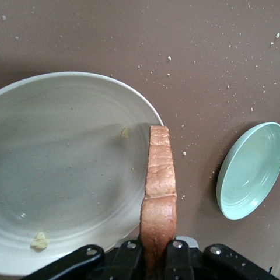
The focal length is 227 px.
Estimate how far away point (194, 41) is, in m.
0.27
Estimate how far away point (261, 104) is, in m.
0.41
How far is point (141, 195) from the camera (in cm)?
28.2
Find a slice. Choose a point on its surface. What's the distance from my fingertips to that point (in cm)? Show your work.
Where the fingertips would meet: pixel (159, 227), depth: about 16.4 cm
Slice: pixel (160, 175), depth: about 14.3 cm
Ahead = object depth - fingertip depth = 14.3 - 16.4 = -2.1 cm
Right of the fingertips: about 0.2 cm
Down from the fingertips: about -4.1 cm
Straight-line distance = sqrt(ahead^2 + right^2 + down^2) = sqrt((-2.1)^2 + 0.2^2 + (-4.1)^2) = 4.6 cm
